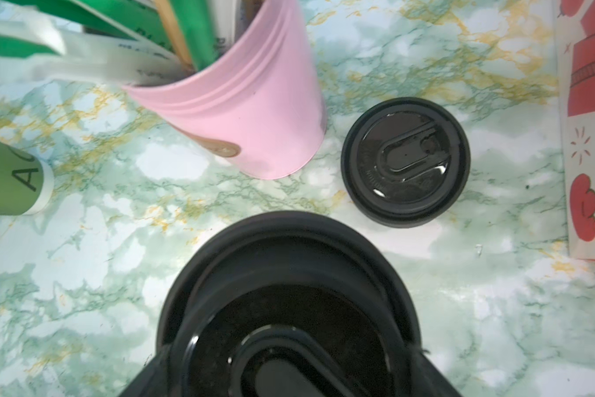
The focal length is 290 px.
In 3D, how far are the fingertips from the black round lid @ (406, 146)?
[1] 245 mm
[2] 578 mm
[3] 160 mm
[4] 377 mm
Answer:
3
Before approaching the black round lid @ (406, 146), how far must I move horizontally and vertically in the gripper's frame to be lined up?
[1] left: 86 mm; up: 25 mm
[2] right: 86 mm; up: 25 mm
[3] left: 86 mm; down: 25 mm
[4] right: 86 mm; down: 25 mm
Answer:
2
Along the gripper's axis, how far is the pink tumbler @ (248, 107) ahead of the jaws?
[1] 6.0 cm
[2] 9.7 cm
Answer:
2
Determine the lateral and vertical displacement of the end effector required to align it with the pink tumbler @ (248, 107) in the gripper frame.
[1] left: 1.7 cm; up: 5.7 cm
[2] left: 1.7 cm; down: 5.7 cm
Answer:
1
